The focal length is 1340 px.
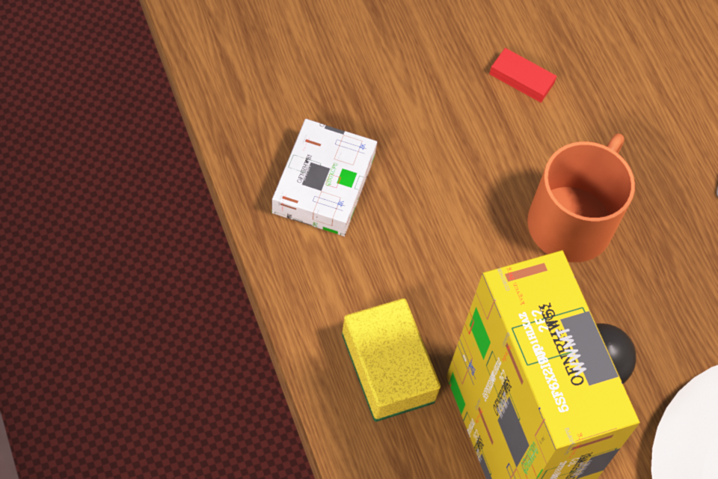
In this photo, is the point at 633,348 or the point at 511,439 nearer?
the point at 511,439

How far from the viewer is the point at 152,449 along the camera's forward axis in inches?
79.18

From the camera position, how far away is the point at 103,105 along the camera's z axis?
7.481 ft

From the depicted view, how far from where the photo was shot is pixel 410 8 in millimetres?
1320

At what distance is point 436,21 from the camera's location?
51.79 inches

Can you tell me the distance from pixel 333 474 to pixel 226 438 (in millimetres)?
952

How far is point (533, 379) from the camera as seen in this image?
0.928 m

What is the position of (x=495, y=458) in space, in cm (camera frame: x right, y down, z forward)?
(10.8, 17.3, 106.1)

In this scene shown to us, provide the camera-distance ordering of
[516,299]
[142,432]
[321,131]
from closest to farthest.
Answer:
[516,299]
[321,131]
[142,432]

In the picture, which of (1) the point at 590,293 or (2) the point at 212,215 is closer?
(1) the point at 590,293

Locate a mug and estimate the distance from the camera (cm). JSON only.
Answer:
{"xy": [584, 193], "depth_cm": 123.3}

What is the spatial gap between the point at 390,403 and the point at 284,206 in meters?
0.209

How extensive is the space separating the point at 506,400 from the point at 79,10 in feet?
5.220

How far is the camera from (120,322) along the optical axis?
210.1cm

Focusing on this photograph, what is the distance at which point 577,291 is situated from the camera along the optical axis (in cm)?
96.2

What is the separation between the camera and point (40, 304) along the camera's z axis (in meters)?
2.105

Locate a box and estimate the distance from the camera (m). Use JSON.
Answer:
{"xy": [538, 377], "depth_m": 0.929}

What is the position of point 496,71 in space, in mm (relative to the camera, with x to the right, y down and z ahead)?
(131, -160, 1280)

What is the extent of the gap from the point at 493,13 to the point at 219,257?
94.7cm
